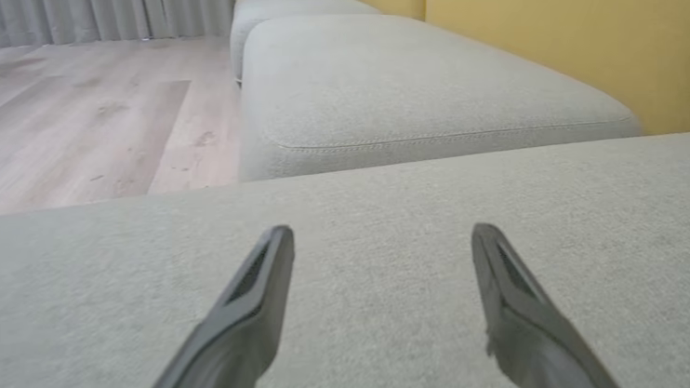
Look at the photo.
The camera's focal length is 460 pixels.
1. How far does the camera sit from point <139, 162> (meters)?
1.346 meters
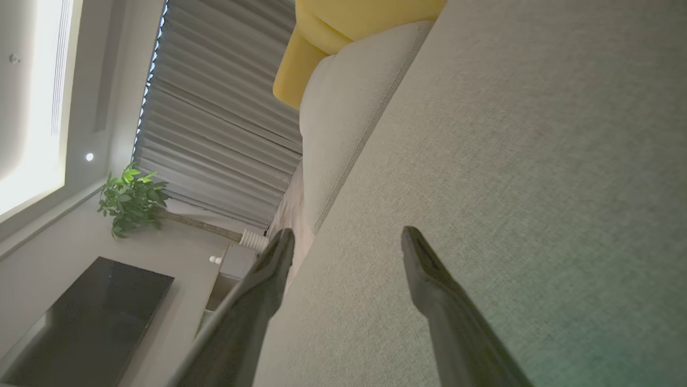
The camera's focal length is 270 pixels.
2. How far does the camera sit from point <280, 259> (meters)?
0.088 meters
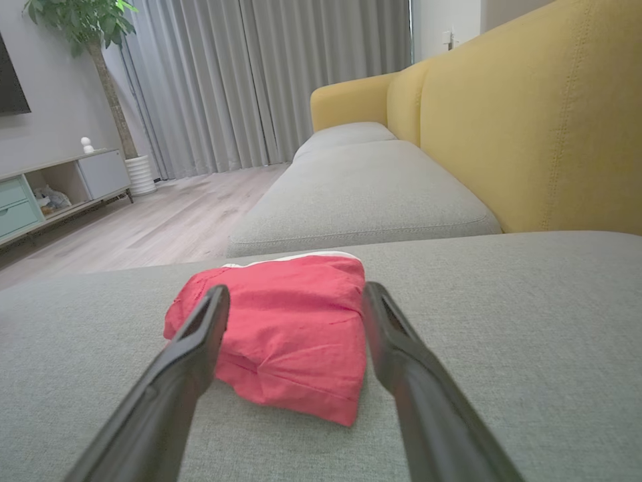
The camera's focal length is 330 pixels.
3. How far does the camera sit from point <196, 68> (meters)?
3.463 meters
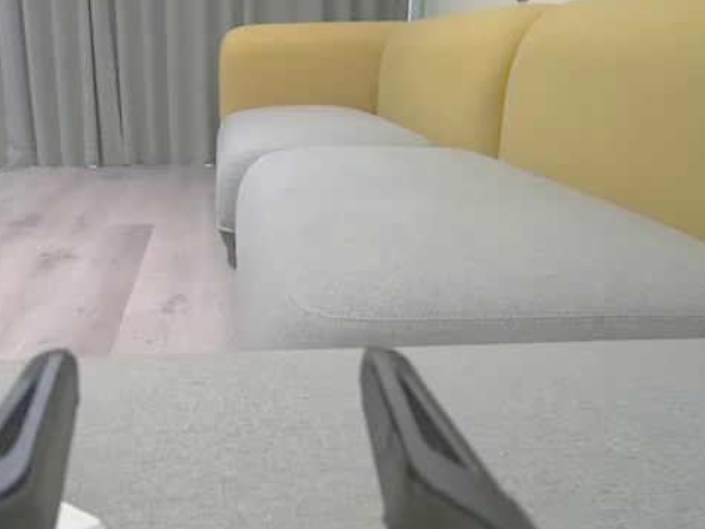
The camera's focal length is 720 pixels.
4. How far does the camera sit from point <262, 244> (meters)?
0.994 meters
